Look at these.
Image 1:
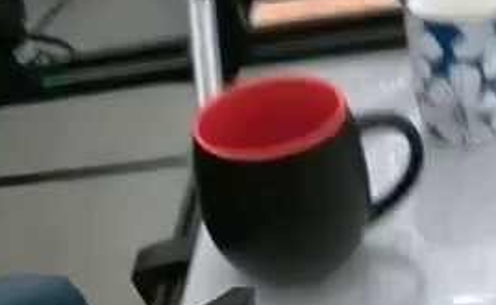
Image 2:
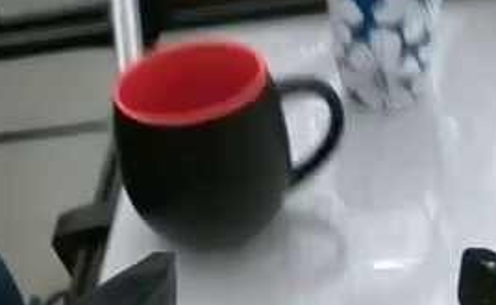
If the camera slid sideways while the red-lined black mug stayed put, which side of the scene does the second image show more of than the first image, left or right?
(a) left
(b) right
b
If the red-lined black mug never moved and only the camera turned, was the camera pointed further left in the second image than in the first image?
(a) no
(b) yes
a
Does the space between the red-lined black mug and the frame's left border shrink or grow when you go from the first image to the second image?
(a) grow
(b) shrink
b
